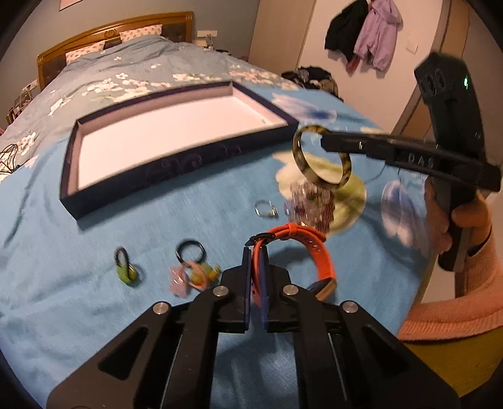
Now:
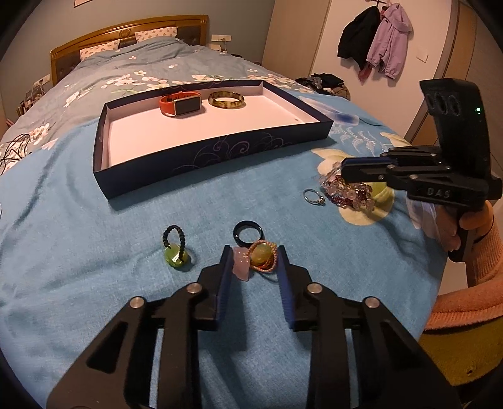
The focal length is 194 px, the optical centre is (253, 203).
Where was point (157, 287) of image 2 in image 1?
[112, 301]
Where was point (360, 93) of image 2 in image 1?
[347, 85]
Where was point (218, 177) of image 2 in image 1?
[169, 193]
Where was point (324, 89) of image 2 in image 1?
[311, 81]
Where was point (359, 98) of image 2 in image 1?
[346, 90]
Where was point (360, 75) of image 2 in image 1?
[348, 67]
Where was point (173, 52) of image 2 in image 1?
[158, 50]
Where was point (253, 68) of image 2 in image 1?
[236, 63]
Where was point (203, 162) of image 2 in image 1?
[155, 179]
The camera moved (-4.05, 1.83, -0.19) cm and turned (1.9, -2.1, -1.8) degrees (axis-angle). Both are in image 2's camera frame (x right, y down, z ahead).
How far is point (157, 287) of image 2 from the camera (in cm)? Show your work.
Same point in image 1: (112, 301)
Lens distortion: too large to triangulate
Estimated depth ≈ 10.4 cm
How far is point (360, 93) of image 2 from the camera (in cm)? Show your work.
Same point in image 1: (347, 85)
Lens distortion: too large to triangulate
Estimated depth ≈ 132.8 cm
